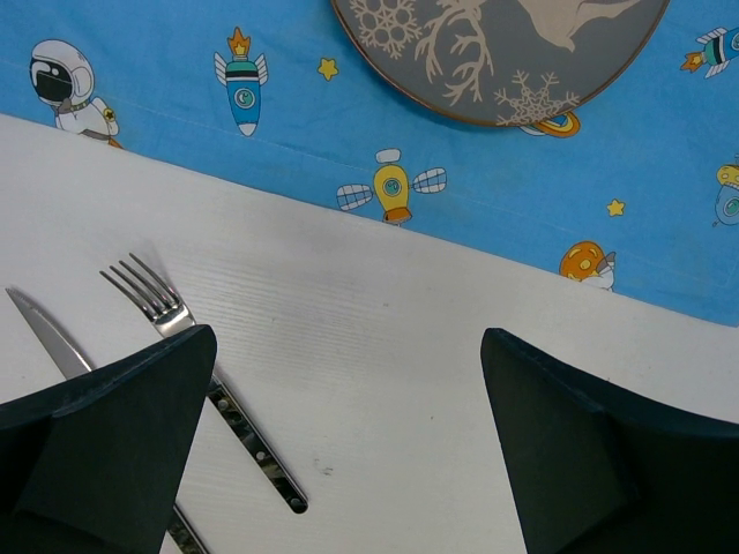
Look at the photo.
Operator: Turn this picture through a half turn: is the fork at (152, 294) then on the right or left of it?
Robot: right
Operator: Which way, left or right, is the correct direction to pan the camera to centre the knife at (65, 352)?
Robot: left
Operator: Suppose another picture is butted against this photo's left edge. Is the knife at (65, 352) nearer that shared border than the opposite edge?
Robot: yes
